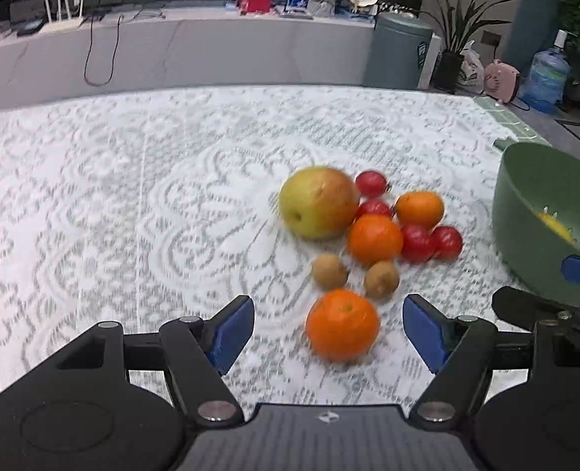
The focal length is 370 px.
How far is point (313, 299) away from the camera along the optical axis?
274mm

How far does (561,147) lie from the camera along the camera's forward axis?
1592mm

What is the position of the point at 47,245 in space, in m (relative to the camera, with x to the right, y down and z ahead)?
(-0.214, 0.012, 0.278)

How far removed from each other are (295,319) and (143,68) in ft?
4.879

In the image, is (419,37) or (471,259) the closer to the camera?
(471,259)

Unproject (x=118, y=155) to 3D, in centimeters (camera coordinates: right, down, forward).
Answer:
(-19.5, -8.7, 38.2)

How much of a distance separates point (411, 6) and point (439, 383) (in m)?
2.162

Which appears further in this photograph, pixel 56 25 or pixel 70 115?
pixel 56 25

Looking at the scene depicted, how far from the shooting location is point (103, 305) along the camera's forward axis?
24.7 cm

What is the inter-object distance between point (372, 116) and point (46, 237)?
0.446 metres

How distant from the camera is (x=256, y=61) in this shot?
1499 mm

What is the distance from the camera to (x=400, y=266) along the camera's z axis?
1.008 feet

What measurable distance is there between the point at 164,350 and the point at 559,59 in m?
2.652

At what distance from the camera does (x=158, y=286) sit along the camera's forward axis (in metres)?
0.267

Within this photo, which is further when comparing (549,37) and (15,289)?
(549,37)

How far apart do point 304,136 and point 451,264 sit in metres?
0.239

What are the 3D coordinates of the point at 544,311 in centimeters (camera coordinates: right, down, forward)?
(11.9, 3.8, 14.5)

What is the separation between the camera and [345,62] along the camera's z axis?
158.8 centimetres

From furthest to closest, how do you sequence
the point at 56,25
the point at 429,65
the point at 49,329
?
the point at 429,65 > the point at 56,25 > the point at 49,329

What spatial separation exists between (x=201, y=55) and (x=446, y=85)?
1.325 m

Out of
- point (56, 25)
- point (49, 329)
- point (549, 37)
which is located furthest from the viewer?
point (549, 37)

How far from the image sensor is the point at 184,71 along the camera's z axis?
1441mm

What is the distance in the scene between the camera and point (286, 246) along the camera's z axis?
310mm
